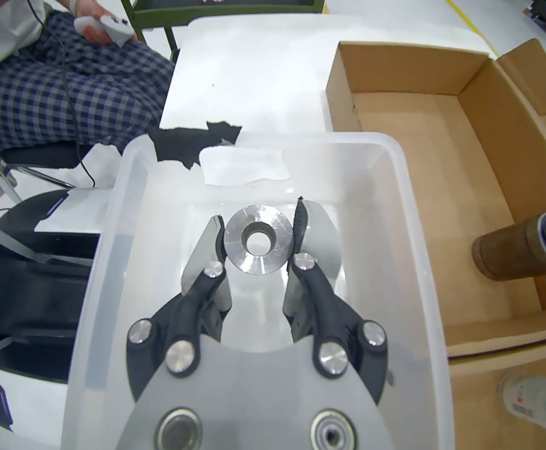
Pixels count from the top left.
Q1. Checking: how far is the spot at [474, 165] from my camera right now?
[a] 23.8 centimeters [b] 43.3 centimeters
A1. a

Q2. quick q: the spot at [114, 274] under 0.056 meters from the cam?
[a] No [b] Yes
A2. a

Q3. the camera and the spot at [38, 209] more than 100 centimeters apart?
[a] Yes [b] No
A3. b

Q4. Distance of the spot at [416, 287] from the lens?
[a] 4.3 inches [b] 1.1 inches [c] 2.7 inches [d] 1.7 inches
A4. a

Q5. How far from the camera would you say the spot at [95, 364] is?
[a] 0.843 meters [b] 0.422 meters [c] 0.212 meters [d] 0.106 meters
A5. d

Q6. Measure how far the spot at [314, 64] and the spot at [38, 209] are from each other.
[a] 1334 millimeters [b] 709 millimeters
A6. b

